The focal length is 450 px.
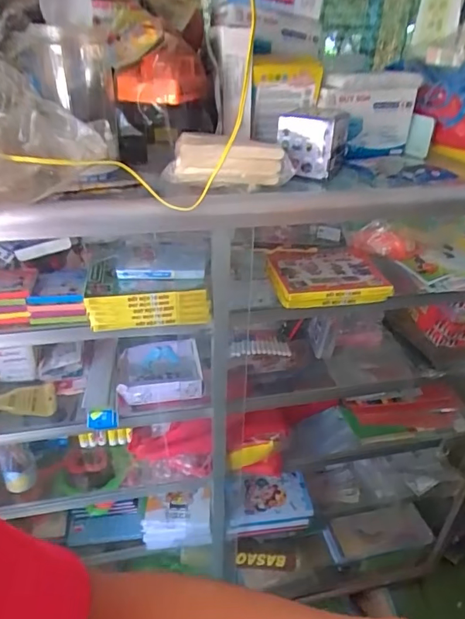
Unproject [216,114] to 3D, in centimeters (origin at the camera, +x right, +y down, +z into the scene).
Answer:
(-2.3, -29.1, 67.4)

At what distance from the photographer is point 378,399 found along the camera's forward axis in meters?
1.129

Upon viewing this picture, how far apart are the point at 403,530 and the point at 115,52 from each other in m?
1.342

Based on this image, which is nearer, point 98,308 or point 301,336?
point 98,308

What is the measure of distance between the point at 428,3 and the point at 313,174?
391 millimetres

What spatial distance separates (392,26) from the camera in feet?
3.804

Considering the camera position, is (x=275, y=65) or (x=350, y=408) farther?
(x=350, y=408)

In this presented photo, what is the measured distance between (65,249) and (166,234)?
0.229m

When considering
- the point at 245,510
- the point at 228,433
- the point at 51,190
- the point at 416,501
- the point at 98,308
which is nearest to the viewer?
the point at 51,190

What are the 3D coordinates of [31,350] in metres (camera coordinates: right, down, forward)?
(-0.381, 0.078, 0.853)

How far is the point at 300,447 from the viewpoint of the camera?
4.237 ft

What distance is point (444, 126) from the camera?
31.58 inches

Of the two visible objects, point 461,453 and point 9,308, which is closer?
point 9,308

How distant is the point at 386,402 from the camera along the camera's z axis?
113.3 centimetres

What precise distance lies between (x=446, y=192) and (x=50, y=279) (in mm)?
643

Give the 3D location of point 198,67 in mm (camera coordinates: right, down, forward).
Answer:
(-50, -351, 654)

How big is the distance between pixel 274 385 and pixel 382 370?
0.991 ft

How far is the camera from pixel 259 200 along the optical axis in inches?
24.77

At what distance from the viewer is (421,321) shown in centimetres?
103.6

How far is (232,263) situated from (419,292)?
35.3 cm

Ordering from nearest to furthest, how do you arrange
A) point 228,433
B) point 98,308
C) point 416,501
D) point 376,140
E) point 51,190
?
point 51,190 < point 98,308 < point 376,140 < point 228,433 < point 416,501

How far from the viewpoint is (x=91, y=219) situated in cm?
57.2

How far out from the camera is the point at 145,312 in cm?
69.4
